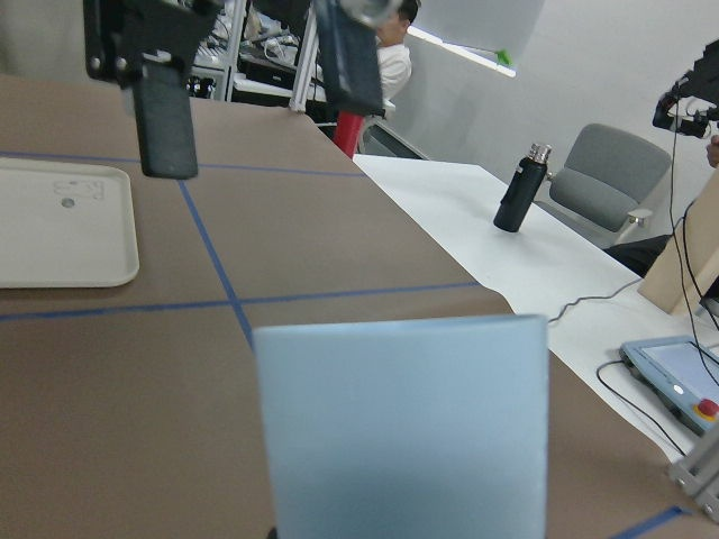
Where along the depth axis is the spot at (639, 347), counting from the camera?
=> 951 millimeters
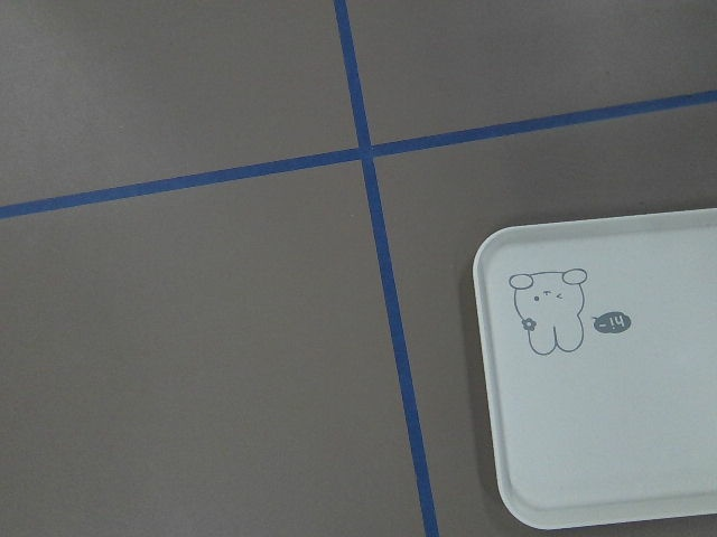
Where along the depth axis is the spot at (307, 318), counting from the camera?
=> 405 millimeters
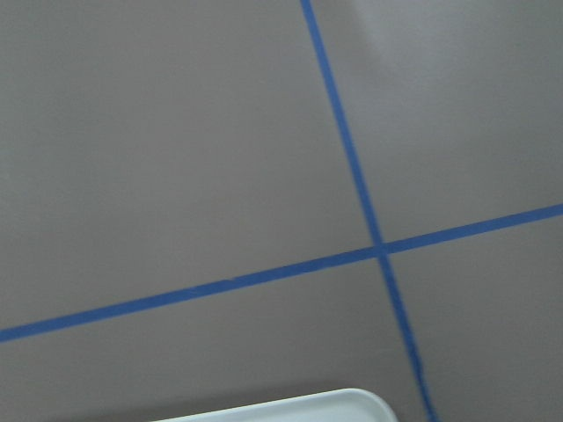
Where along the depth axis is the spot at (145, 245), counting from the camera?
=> 360 millimeters
